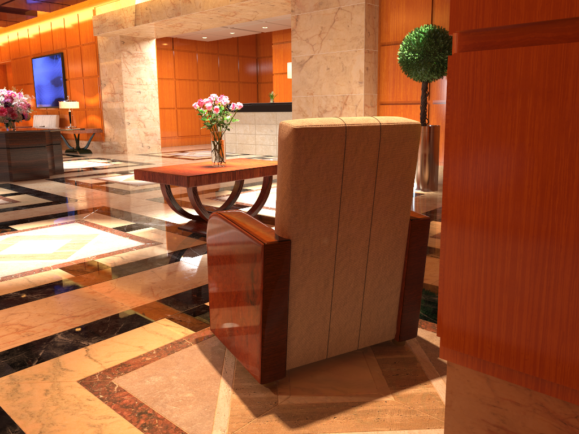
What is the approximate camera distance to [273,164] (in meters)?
4.31

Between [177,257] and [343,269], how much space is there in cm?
189

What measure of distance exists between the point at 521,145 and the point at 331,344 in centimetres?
109

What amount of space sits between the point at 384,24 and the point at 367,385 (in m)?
5.98

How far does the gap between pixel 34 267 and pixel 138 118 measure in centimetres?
933

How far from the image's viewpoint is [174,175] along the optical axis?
3682 mm

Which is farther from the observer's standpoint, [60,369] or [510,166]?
[60,369]

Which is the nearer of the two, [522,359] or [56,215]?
[522,359]

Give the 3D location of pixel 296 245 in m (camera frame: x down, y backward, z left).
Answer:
(0.16, -1.69, -0.02)

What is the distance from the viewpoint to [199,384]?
72.6 inches

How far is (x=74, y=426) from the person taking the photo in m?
1.61

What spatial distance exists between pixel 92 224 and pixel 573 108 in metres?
4.23

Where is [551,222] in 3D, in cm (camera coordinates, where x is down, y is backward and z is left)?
(6, -110, -58)

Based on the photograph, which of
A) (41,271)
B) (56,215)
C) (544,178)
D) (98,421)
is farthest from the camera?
(56,215)

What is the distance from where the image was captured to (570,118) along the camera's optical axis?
1.05m

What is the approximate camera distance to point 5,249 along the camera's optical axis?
371cm

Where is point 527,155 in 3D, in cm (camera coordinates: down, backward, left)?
(-9, -112, -53)

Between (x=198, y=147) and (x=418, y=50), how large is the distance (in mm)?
9203

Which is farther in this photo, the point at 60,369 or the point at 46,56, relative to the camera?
the point at 46,56

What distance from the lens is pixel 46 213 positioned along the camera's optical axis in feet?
16.5

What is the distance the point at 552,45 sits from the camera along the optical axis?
105 cm

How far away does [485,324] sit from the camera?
4.05 feet

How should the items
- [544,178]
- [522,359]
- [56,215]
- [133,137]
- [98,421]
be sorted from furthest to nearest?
[133,137]
[56,215]
[98,421]
[522,359]
[544,178]
